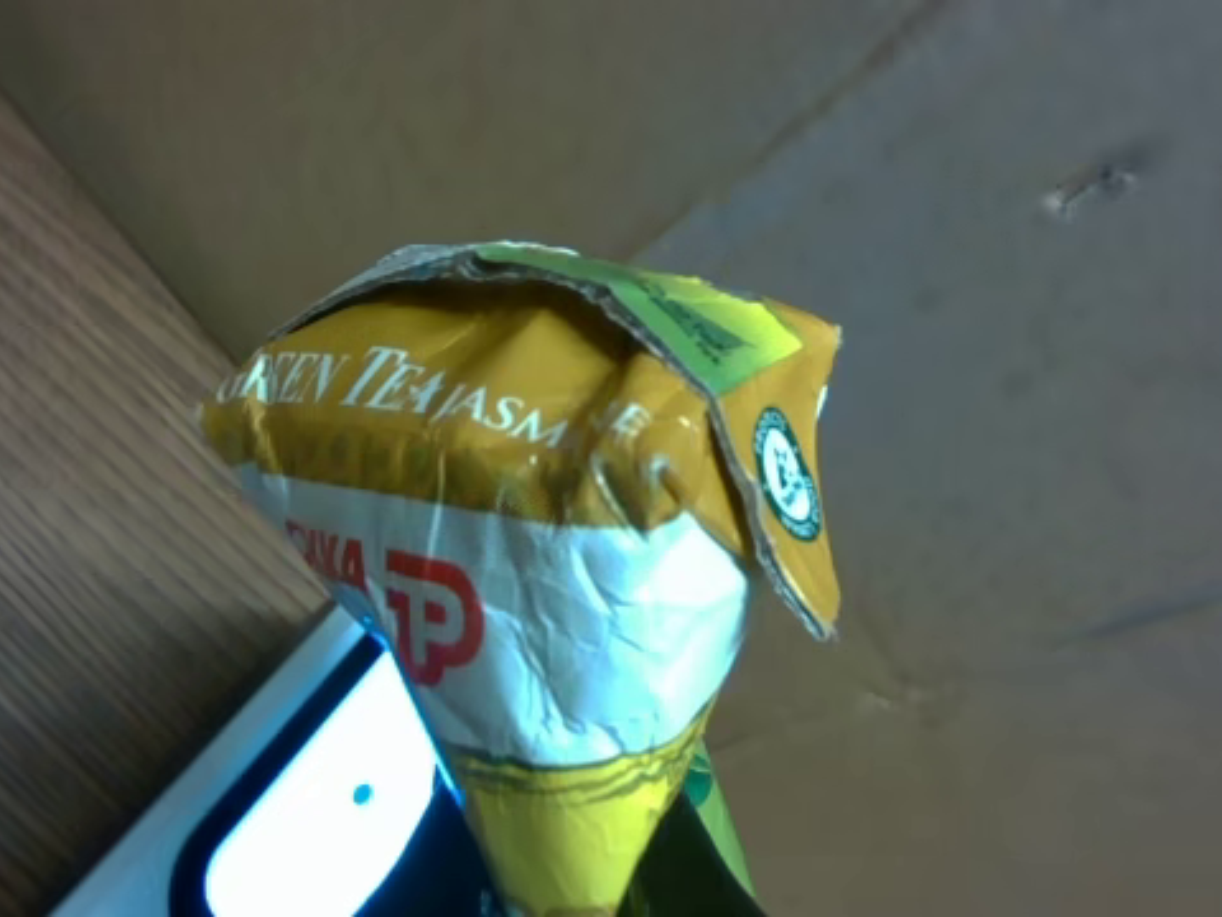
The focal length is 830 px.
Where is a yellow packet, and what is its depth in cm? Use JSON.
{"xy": [512, 431], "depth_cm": 6.4}
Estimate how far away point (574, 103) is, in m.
0.21
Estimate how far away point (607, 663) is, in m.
0.06
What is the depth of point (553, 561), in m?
0.06
